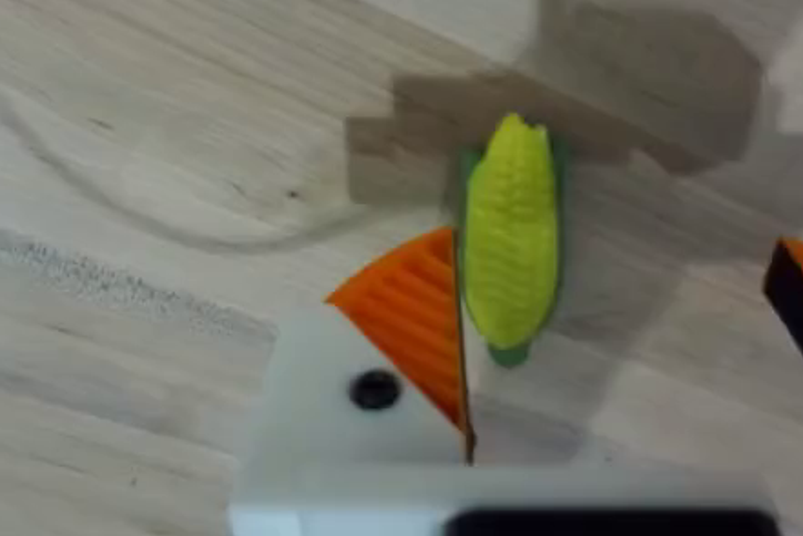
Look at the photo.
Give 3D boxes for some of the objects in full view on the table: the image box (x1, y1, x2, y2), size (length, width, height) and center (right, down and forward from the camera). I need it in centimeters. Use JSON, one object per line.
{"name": "yellow toy corn", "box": [461, 113, 561, 365], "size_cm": [9.0, 3.1, 3.1], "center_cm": [3.7, -0.9, 23.1]}

